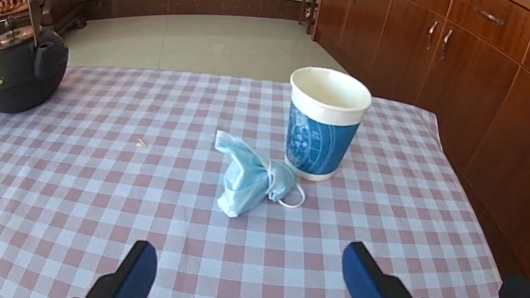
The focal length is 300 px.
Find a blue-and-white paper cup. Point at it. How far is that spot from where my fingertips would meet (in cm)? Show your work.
Where the fingertips would meet: at (245, 245), depth ≈ 13.1 cm
Blue-and-white paper cup: at (324, 109), depth ≈ 21.5 cm
Forward = object depth − fingertip depth = 21.5 − 13.1 = 8.4 cm
Right of the fingertips ≈ 5.9 cm
Down from the fingertips ≈ -7.7 cm
Total distance = √(forward² + right² + down²) = √(8.4² + 5.9² + (-7.7)²) = 12.8 cm
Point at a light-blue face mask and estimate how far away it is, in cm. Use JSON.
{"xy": [253, 178], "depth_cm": 21.7}
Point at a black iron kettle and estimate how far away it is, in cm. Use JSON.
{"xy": [19, 69], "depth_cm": 27.2}
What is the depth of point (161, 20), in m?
2.14
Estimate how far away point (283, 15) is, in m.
2.39
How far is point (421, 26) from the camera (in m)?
1.00
